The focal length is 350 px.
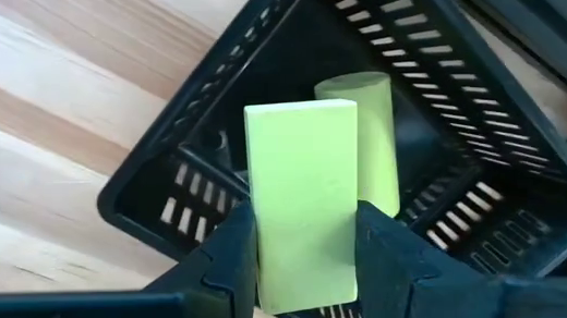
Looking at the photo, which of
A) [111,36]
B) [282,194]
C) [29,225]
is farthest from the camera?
[29,225]

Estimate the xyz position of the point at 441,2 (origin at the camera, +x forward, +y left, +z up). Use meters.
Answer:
(0.099, -0.043, 0.043)

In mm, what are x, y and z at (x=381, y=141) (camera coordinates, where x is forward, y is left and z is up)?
(145, -39, 7)

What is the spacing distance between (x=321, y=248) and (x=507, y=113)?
0.268 ft

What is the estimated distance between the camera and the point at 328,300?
102 millimetres

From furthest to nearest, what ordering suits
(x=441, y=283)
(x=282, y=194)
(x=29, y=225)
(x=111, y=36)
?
1. (x=29, y=225)
2. (x=111, y=36)
3. (x=282, y=194)
4. (x=441, y=283)

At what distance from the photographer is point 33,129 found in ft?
0.467

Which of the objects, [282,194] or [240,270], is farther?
[282,194]

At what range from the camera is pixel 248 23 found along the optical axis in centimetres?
9.4

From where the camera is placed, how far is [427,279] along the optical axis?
6.2 centimetres

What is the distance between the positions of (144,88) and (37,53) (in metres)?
0.042

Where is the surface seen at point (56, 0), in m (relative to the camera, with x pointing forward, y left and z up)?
(0.128, 0.085, 0.060)

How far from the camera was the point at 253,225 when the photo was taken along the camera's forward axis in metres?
0.090

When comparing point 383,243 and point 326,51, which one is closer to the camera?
point 383,243

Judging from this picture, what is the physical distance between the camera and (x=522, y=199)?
161 millimetres

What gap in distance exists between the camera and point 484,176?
0.178 metres

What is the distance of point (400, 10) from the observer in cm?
11.2

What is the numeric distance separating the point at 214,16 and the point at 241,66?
2.2 centimetres

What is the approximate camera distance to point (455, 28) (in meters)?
0.103

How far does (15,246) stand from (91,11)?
0.115 m

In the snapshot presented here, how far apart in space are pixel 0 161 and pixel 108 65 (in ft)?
0.210

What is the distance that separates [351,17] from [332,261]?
9.1 centimetres
